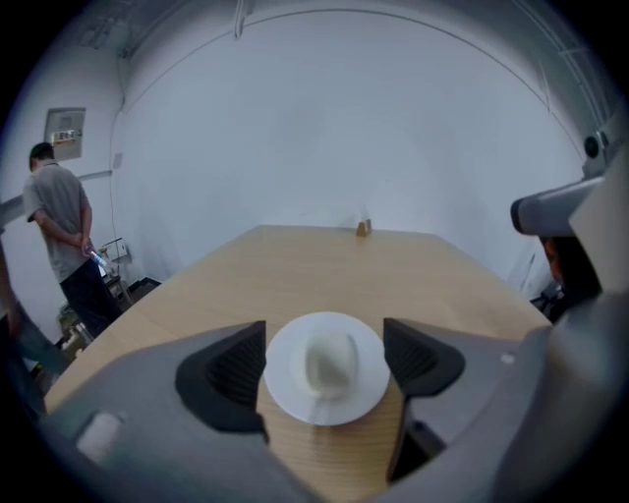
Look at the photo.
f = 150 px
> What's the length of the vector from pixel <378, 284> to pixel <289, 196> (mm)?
590
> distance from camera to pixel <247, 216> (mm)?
768
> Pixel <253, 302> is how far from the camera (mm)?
266
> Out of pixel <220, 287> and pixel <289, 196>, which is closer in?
pixel <220, 287>
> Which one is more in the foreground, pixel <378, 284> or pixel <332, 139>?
pixel <378, 284>
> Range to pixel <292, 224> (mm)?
762
